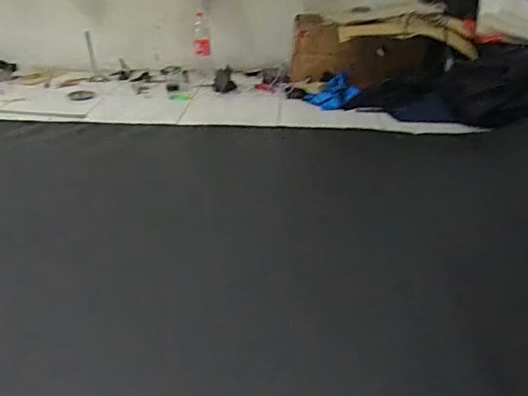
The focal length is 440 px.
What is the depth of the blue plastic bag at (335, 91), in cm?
185.7
